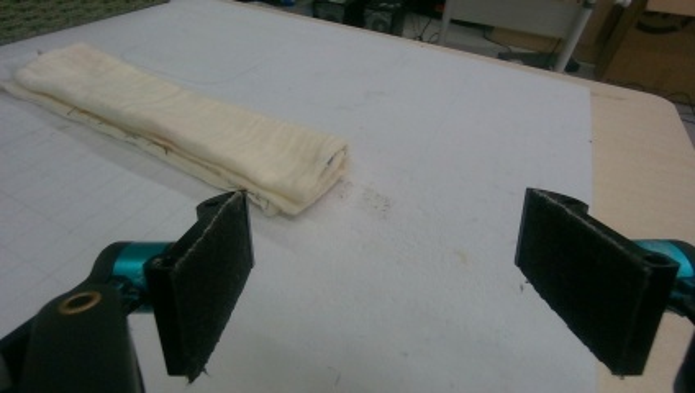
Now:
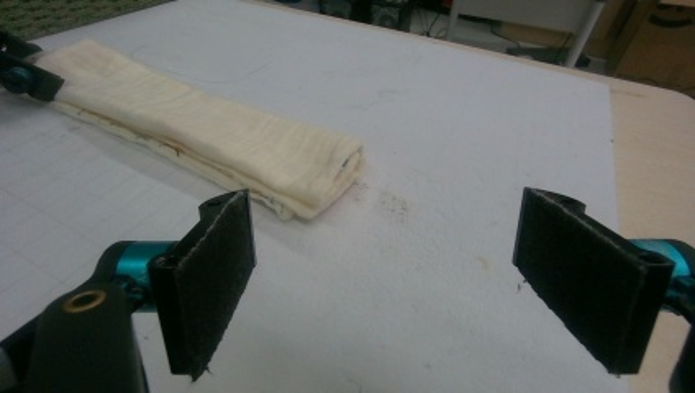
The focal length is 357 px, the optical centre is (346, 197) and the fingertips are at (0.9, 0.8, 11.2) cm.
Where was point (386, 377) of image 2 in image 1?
[364, 364]
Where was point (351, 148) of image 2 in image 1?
[336, 147]
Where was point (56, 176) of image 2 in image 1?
[45, 173]
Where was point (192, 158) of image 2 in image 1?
[181, 156]
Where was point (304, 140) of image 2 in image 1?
[290, 139]
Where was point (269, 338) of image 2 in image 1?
[253, 328]
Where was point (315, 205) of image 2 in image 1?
[300, 201]
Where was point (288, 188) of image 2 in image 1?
[274, 185]
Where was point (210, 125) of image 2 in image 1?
[199, 124]
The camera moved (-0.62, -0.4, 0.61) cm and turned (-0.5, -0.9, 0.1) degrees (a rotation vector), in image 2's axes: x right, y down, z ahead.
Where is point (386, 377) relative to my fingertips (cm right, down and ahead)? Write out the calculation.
In image 1: (364, 364)
Lens distortion: small
With the camera's turn undone = (364, 364) rotated by (0.5, 0.9, -0.1) degrees = (370, 360)
Parallax in y = 360 − 377 = -17 px
Pixels from centre = 360 − 197 = 163 px
Depth = (focal length × move down − pixels from centre × move ahead) / parallax = (357 × (-0.4) − 163 × 0.61) / (-17) = (-142.8 − 99.43) / (-17) = -242.23 / (-17) = 14.2 cm
Right of the camera = (x − centre x) × depth / focal length = (386 − 346) × 14.2 / 357 = 1.6 cm
Down from the camera = (y − centre y) × depth / focal length = (377 − 197) × 14.2 / 357 = 7.2 cm
Offset = (right, down, depth) − fingertips = (1.6, 7.2, 14.2) − (0.9, 0.8, 11.2) = (0.7, 6.4, 3.0) cm
Is that point where the fingertips would close? no
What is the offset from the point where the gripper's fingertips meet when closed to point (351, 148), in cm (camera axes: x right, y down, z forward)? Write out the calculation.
In image 1: (336, 147)
Lens distortion: small
With the camera's turn undone = (336, 147) rotated by (0.5, 0.9, -0.1) degrees = (342, 144)
Parallax in x = 342 − 351 = -9 px, too small to triangulate
Depth by eye ≈ 23.0 cm
Right of the camera = (x − centre x) × depth / focal length = (351 − 346) × 23.0 / 357 = 0.3 cm
Down from the camera = (y − centre y) × depth / focal length = (148 − 197) × 23.0 / 357 = -3.2 cm
Offset = (right, down, depth) − fingertips = (0.3, -3.2, 23.0) − (0.9, 0.8, 11.2) = (-0.6, -4.0, 11.8) cm
Is that point where the fingertips would close? no
